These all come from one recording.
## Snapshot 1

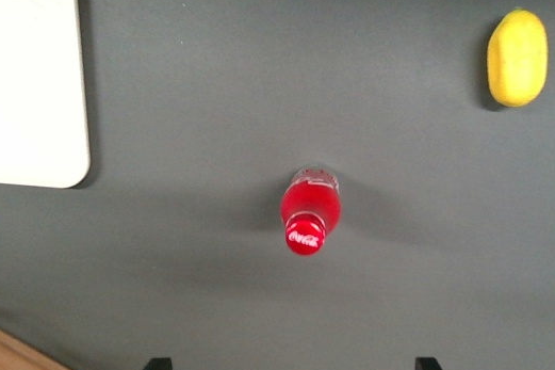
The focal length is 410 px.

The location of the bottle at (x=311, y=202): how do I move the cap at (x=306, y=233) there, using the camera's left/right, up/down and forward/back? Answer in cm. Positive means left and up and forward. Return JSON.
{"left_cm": -0.3, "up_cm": 2.3, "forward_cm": 3.0}
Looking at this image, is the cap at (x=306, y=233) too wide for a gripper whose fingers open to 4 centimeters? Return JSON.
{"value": false}
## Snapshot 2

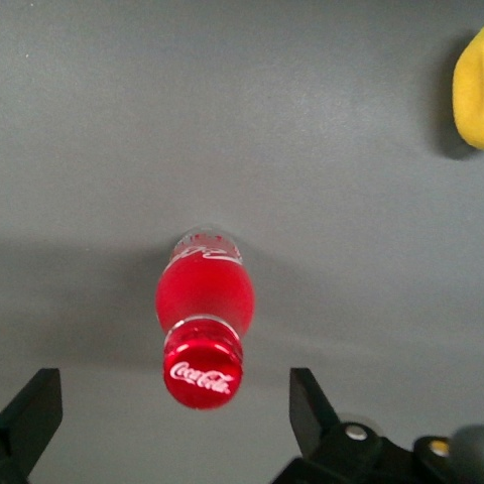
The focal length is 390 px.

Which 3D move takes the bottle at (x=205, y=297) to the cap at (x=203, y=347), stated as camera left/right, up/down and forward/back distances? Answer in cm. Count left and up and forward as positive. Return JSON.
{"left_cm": 0.1, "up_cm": -1.1, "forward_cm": -3.3}
